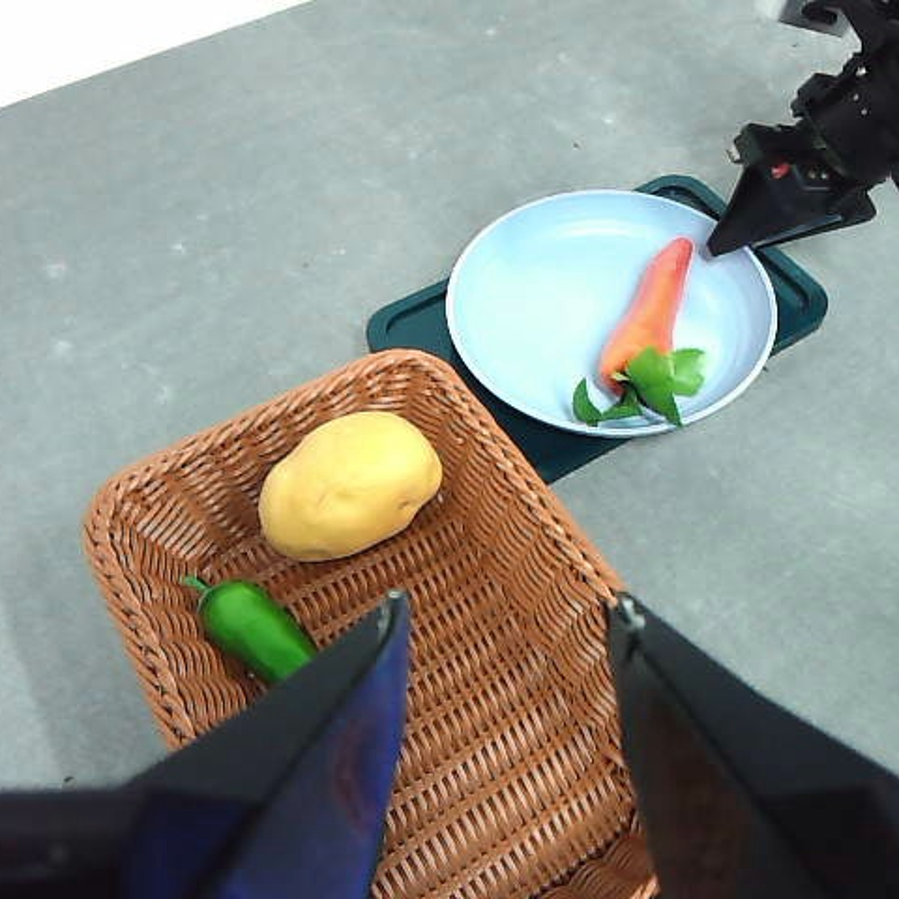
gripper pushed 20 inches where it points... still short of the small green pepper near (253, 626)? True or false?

false

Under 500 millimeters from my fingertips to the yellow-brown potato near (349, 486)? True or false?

true

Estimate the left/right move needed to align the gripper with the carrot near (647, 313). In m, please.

right by 0.081 meters

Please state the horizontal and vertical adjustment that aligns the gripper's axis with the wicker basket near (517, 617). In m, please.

right by 0.003 meters, down by 0.160 meters

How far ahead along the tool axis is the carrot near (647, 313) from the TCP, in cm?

40.0 centimeters

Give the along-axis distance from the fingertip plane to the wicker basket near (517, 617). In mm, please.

271 millimeters

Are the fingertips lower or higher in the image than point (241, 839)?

higher

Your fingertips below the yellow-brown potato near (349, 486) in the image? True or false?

true

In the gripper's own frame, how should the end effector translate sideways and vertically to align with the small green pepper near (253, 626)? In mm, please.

left by 120 millimeters, down by 143 millimeters

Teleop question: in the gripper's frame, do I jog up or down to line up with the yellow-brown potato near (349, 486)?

down

